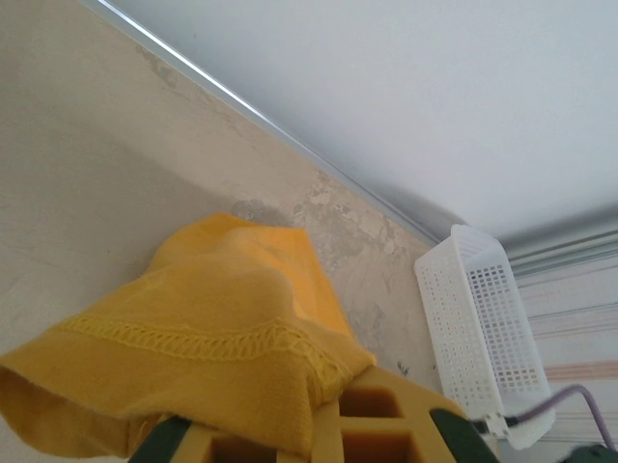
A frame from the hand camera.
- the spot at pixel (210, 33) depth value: 52 cm
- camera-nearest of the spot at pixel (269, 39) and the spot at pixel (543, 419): The spot at pixel (269, 39)
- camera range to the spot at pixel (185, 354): 8 cm
